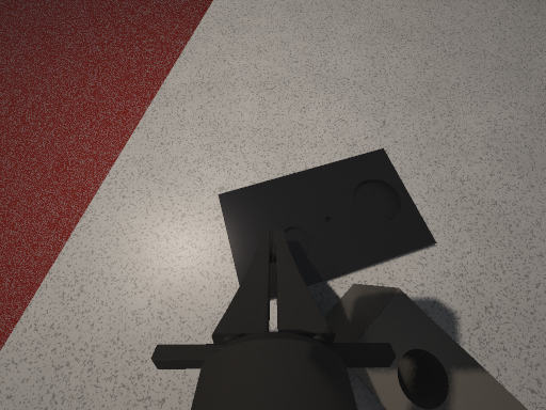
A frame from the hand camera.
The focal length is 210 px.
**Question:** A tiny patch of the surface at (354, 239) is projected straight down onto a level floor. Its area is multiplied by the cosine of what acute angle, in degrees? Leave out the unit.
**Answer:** 0

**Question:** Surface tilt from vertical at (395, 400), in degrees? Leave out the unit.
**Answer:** 90

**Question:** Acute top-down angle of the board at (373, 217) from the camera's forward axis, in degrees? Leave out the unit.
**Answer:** 74

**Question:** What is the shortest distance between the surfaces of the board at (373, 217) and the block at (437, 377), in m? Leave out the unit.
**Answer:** 0.01

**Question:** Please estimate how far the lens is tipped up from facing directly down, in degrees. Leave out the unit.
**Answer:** 19

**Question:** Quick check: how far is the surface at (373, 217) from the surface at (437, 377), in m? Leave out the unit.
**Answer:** 0.12

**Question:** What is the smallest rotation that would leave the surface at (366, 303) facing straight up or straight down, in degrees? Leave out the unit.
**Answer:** 90

